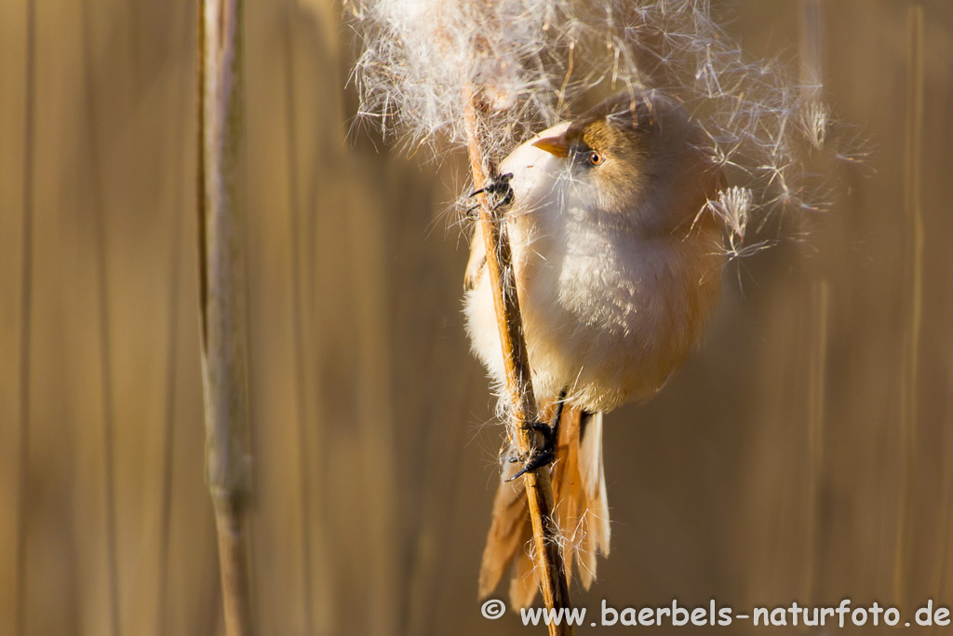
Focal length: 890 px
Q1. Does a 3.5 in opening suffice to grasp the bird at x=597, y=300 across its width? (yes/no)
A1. Yes.

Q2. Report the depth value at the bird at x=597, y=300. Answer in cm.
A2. Its depth is about 20.9 cm.

